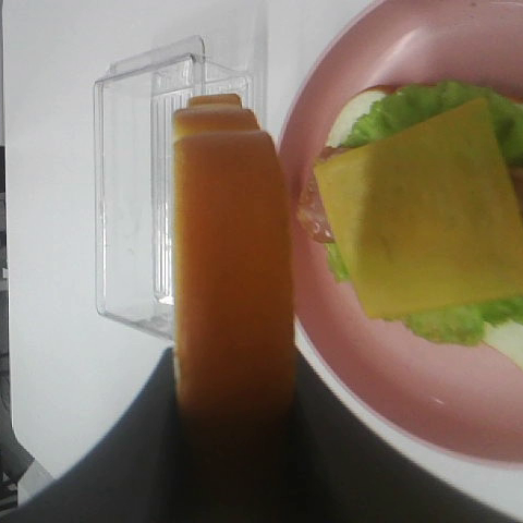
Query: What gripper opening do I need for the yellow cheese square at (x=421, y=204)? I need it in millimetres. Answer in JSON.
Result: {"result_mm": 82}
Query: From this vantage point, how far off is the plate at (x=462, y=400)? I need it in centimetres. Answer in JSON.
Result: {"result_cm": 25.4}
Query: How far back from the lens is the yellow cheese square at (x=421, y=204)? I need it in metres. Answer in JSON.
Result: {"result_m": 0.236}
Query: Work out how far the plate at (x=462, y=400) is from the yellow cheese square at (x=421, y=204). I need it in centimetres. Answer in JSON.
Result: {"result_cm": 9.5}
